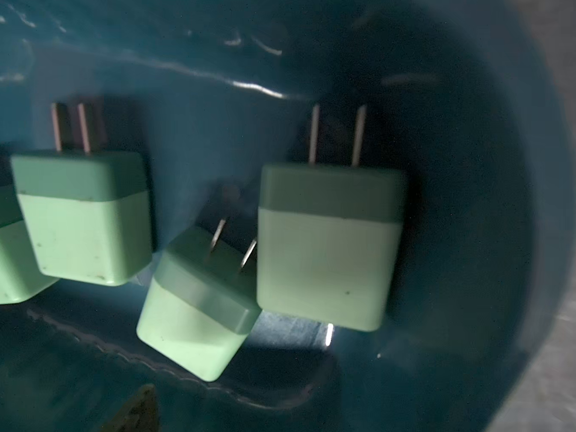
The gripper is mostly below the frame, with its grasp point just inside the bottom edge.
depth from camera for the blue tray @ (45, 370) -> The distance from the camera to the blue tray is 14.9 cm.
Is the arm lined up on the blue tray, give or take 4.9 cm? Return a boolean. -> false
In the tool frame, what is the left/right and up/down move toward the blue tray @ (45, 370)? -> To line the gripper up with the blue tray @ (45, 370) in its own frame, it should move 11.6 cm left and 3.1 cm down.
